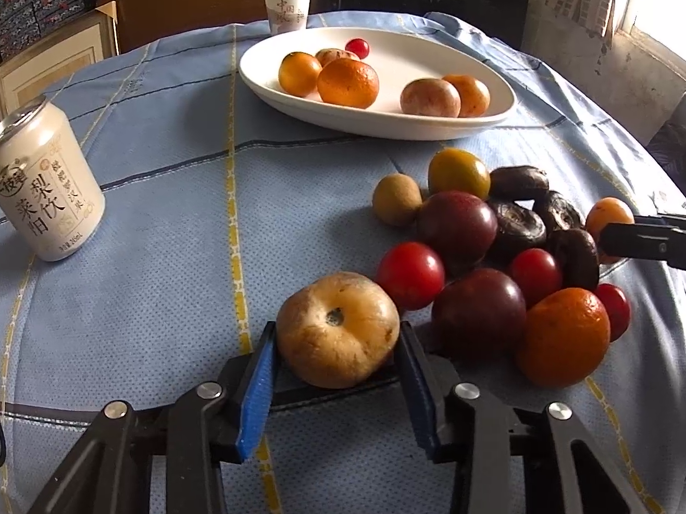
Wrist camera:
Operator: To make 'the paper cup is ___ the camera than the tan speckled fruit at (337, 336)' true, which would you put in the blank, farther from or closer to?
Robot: Farther from
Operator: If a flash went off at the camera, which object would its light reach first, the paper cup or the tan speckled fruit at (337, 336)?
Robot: The tan speckled fruit
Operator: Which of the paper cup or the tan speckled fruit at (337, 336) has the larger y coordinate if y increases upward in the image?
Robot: The paper cup
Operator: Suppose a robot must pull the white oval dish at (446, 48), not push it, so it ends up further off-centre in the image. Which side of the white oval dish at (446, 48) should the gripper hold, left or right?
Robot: Right
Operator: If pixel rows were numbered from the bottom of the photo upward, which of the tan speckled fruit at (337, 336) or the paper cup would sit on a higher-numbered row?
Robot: The paper cup
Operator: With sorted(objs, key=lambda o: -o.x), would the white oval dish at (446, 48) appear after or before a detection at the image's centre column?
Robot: Before
